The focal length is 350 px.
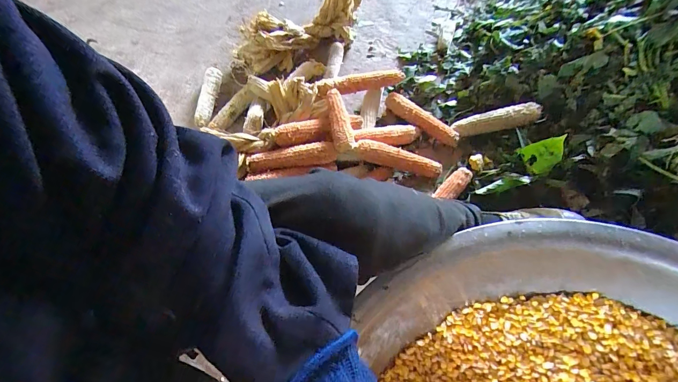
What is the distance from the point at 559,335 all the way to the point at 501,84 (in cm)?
52.2

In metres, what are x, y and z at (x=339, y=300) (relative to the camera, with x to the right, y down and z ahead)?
(0.001, 0.073, 0.233)

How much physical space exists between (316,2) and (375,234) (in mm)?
942

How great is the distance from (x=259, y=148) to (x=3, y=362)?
551 mm

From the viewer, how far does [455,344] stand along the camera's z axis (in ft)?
1.721

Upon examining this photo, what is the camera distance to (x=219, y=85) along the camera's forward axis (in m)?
0.827

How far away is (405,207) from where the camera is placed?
33.7 cm

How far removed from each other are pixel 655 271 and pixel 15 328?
2.000 ft

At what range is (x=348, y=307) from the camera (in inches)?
9.13

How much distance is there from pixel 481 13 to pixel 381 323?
97.7 cm

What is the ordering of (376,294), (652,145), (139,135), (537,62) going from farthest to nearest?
1. (537,62)
2. (652,145)
3. (376,294)
4. (139,135)

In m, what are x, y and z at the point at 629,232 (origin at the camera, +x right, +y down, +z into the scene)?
(0.369, 0.052, 0.441)

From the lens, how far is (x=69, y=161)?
15.1 cm

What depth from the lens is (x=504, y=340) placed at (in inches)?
20.23

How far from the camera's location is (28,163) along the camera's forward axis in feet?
0.462

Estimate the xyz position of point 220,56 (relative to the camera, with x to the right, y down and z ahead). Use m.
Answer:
(-0.307, -0.350, 0.905)

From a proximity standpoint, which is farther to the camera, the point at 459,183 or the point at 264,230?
the point at 459,183

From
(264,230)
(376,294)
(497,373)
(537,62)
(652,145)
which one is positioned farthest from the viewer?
(537,62)

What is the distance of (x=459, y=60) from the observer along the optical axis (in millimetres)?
885

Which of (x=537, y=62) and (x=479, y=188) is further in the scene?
(x=537, y=62)

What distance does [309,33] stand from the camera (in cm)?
86.4

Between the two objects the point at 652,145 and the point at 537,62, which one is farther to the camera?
the point at 537,62

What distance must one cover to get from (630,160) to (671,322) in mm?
252
